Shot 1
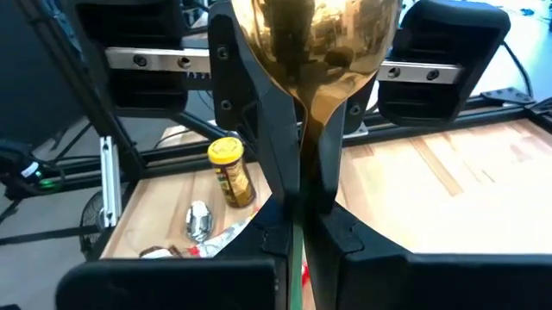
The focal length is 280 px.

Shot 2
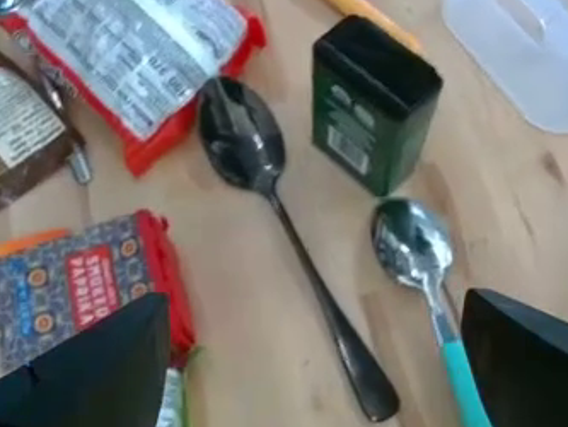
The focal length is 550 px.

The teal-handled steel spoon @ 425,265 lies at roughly twenty-nine centimetres from the camera.
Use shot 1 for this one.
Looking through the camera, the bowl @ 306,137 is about nine centimetres away.
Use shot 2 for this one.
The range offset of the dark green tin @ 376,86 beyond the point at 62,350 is seventeen centimetres.
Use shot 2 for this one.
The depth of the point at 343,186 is thirty-two centimetres.
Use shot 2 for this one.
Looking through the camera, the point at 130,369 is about eight centimetres away.
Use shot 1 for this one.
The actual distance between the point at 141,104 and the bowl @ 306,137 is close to ten centimetres.
